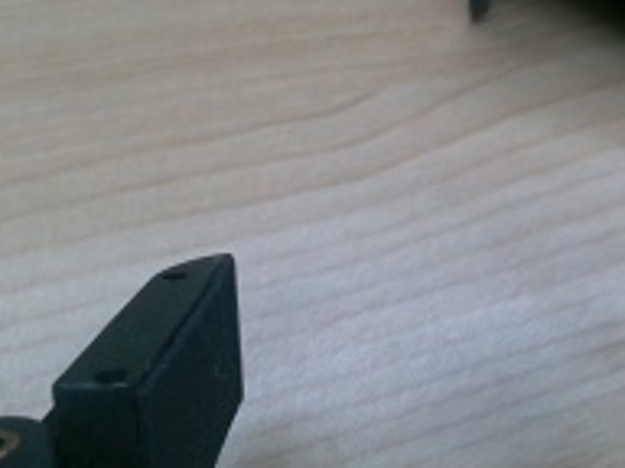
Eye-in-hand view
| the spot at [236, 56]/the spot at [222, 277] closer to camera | the spot at [222, 277] |
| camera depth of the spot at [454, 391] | 124 millimetres |
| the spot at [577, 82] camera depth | 161 millimetres |
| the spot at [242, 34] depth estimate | 172 millimetres |
